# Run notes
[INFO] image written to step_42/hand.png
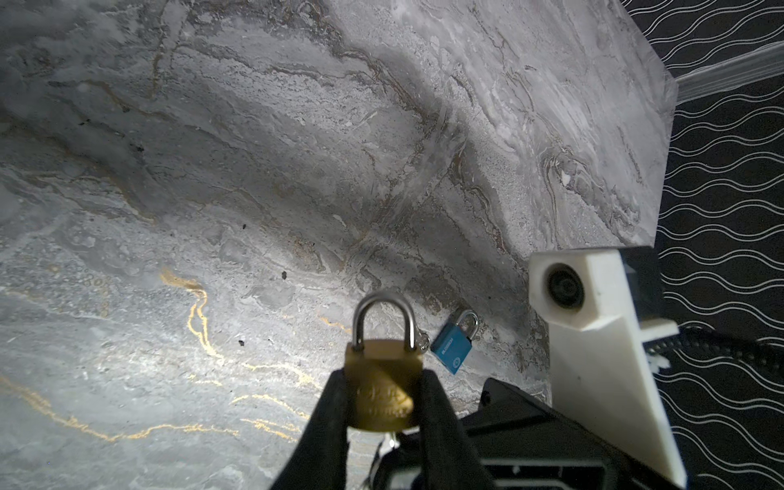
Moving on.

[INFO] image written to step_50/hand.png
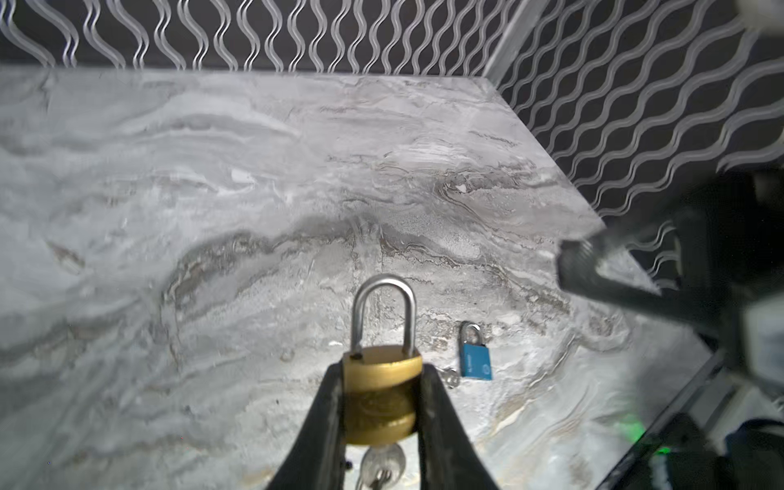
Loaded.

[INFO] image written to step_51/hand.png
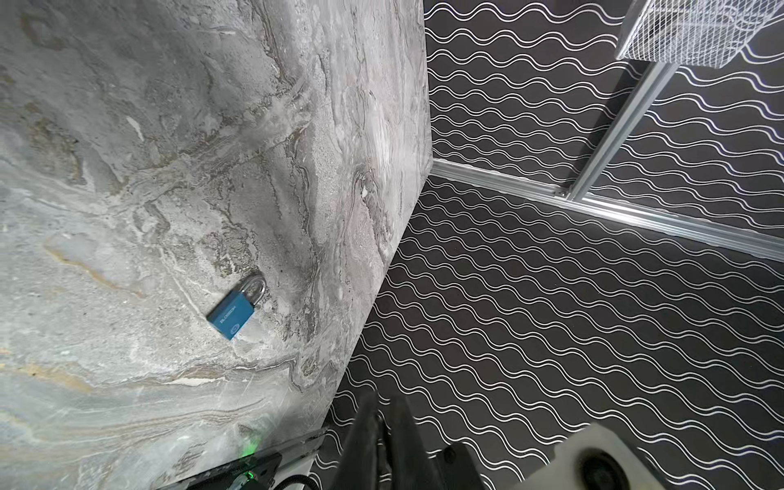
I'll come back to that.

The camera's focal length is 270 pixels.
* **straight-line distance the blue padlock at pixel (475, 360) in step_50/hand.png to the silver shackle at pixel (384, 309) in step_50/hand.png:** 12.2cm
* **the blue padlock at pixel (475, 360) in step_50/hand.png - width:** 3.9cm
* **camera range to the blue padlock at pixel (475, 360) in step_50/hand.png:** 32.8cm
